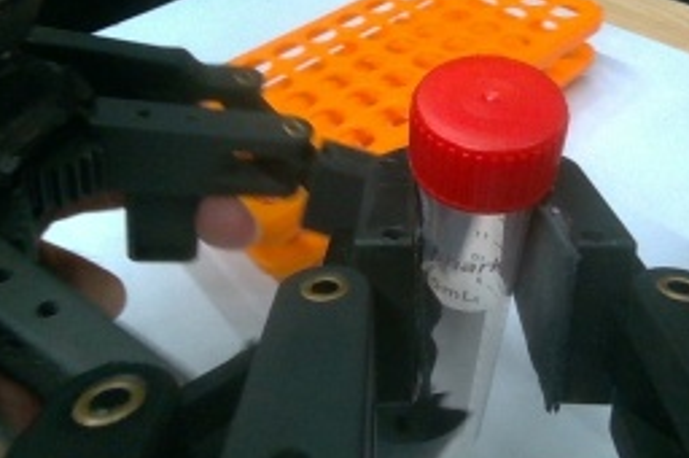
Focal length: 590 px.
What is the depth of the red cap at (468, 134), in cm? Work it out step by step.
Real span ≈ 2.0 cm
Opposite edges: (410, 134), (563, 134)
Span in pixels = 563 − 410 = 153 px
Depth = focal length × real span ÷ span in pixels = 590 × 2.0 ÷ 153 = 7.7 cm
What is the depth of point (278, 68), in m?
0.316
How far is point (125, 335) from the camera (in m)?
0.079
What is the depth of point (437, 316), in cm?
9.2
